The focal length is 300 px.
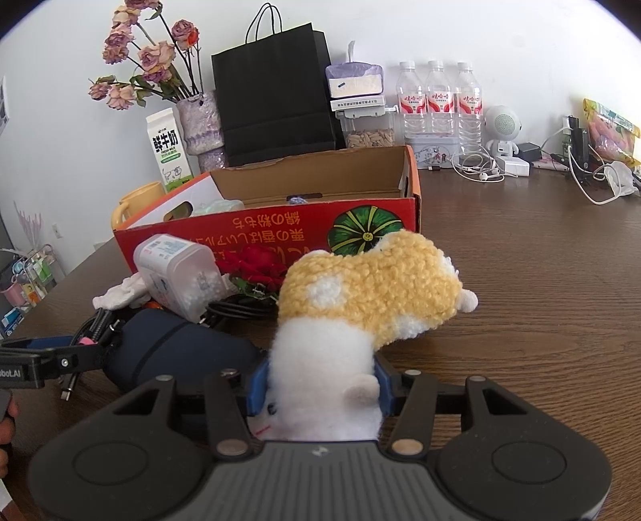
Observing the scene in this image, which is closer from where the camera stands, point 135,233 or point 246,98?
point 135,233

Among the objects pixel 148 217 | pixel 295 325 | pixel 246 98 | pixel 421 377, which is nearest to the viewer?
pixel 421 377

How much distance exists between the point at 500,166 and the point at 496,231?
0.887 ft

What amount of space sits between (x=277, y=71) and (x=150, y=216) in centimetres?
39.6

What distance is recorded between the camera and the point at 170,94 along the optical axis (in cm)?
53.4

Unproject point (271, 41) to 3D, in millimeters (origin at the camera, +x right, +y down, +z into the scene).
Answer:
(-103, -506, 445)

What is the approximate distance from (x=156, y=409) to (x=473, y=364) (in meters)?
0.164

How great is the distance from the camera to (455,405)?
0.085 meters

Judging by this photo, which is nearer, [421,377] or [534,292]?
[421,377]

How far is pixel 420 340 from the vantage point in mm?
184

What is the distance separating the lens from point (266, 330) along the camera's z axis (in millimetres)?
214

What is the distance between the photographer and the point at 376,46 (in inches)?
18.93

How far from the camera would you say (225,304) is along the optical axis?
21.0 cm

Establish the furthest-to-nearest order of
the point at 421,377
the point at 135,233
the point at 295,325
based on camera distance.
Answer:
1. the point at 135,233
2. the point at 295,325
3. the point at 421,377

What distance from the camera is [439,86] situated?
0.477 m

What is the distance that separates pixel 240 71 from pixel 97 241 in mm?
1075

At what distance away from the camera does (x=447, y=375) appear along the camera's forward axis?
15.7 centimetres

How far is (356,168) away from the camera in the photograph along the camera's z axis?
15.70 inches

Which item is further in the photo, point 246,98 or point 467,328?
point 246,98

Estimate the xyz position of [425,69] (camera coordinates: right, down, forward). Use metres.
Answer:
(0.220, -0.469, 0.477)

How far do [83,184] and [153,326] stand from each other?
4.067ft

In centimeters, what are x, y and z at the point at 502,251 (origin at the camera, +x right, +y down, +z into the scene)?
(17.5, -3.7, 24.9)

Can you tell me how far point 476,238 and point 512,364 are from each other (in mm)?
166
